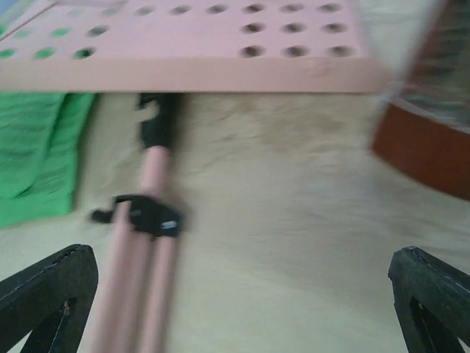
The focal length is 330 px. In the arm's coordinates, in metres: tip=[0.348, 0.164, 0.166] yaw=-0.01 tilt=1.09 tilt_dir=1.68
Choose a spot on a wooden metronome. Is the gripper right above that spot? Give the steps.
Wooden metronome: pixel (441, 131)
Going straight down, the gripper lands at: (293, 332)
Offset right in the image ≈ 0.111 m
Offset up in the image ≈ 0.106 m
Image right, in the arm's axes = (cos(yaw), sin(yaw)) = (cos(-0.01), sin(-0.01)) = (1.000, -0.010)
Image up, in the arm's axes = (-sin(yaw), cos(yaw)) = (0.010, 1.000)
Move = offset right × image right + offset up × image up = 0.111 × (1.000, -0.010) + 0.106 × (0.010, 1.000) = (0.112, 0.105) m
Target = tip + move = (0.348, 0.164) + (0.112, 0.105) = (0.460, 0.269) m
Distance to move = √(0.112² + 0.105²) = 0.154 m
Lined up (within 0.02 m)? 0.154 ≥ 0.02, so no
